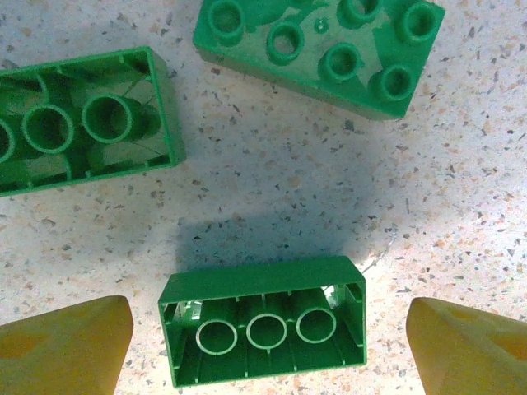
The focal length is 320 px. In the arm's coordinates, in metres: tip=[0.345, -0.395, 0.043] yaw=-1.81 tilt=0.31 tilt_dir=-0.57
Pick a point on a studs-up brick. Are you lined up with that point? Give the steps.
Studs-up brick: pixel (321, 49)
Where the gripper would land: (265, 300)
Error right in the image: about 0.016 m
Error up in the image: about 0.074 m
Image right, in the arm's axes = (cos(yaw), sin(yaw)) = (cos(-1.81), sin(-1.81)) = (-0.237, -0.972)
Image up, in the arm's axes = (-sin(yaw), cos(yaw)) = (0.972, -0.237)
Move = error right * image right + error up * image up = 0.016 * (-0.237, -0.972) + 0.074 * (0.972, -0.237) = (0.068, -0.033) m
Target = tip + move = (0.345, -0.395) + (0.068, -0.033) = (0.413, -0.428) m
Distance to move = sqrt(0.068^2 + (-0.033)^2) = 0.076 m
Lined up (within 0.02 m)? 0.076 >= 0.02, so no
